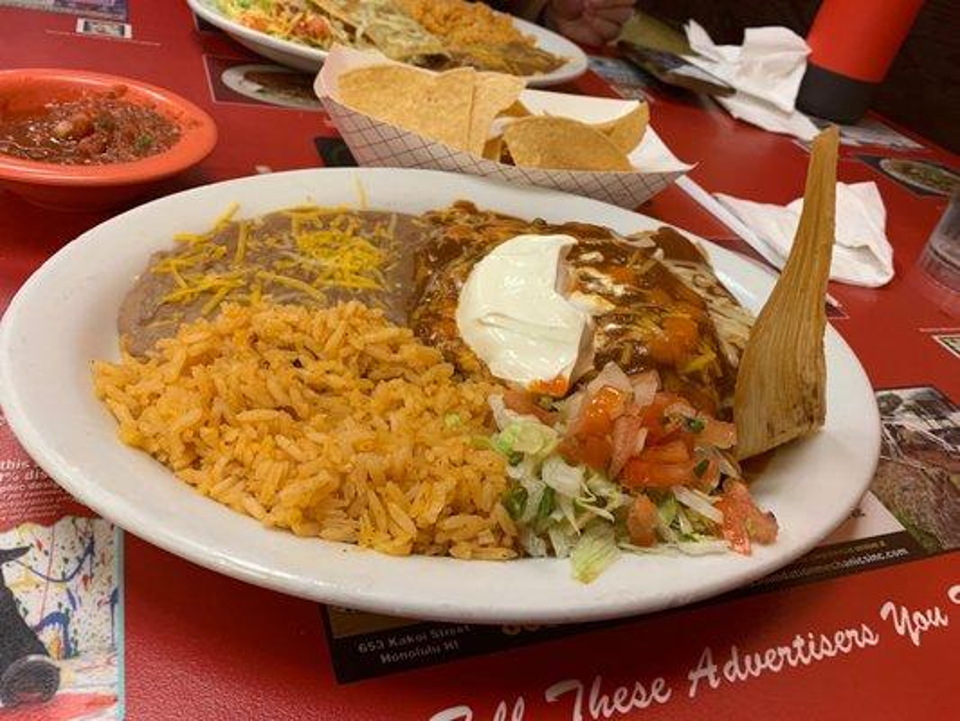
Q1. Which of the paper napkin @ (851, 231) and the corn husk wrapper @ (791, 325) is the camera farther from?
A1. The paper napkin is further.

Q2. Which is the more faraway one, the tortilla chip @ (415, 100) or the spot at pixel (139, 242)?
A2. The tortilla chip @ (415, 100) sits farther back.

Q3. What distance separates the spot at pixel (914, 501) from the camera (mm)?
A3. I'd estimate 520 millimeters.

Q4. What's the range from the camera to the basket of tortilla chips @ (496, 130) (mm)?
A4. About 648 millimeters.

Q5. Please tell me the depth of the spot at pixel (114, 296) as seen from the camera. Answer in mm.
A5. About 490 millimeters from the camera.

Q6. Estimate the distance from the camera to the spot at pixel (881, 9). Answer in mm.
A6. Roughly 859 millimeters.

